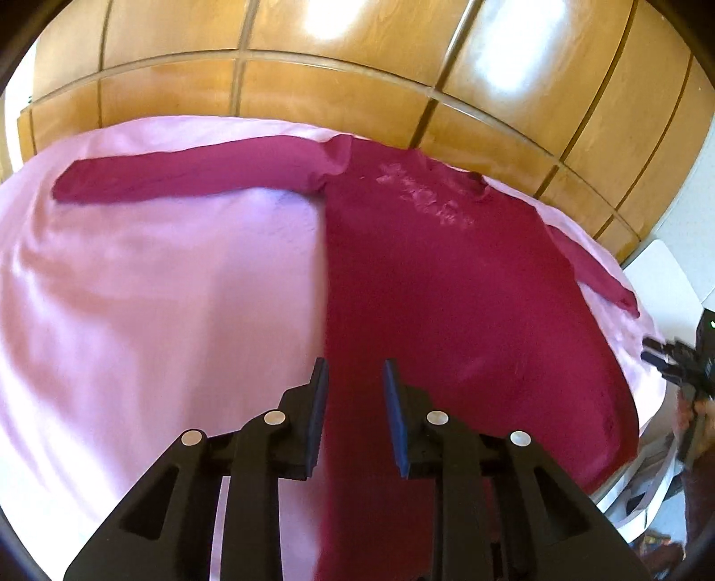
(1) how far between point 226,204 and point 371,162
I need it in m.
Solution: roughly 0.184 metres
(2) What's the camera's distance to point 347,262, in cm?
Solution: roughly 21.6 centimetres
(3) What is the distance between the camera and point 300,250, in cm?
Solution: roughly 22.6 centimetres
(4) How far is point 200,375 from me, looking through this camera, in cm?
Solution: roughly 13.9 centimetres
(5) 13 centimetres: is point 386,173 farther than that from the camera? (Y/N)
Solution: Y
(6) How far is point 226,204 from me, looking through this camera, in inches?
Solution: roughly 9.4 inches
